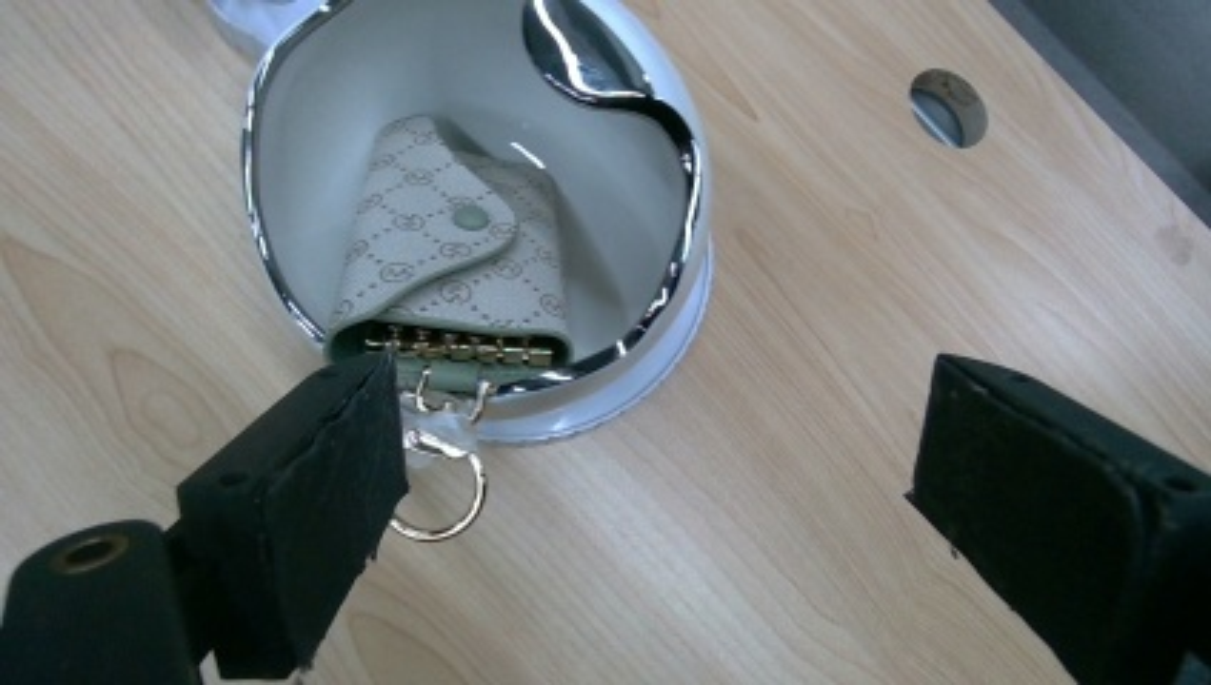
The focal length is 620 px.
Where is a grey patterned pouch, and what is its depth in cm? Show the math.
Pixel: (452, 281)
Edge pixels: (351, 231), (563, 288)
Span in pixels = √((563 - 351)² + (288 - 231)²) = 220 px
Actual span ≈ 6.1 cm
Distance from the camera = focal length × actual span / span in pixels = 620 × 6.1 / 220 = 17.2 cm
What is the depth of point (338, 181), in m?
0.207
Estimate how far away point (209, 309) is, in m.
0.229
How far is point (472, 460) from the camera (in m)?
0.232
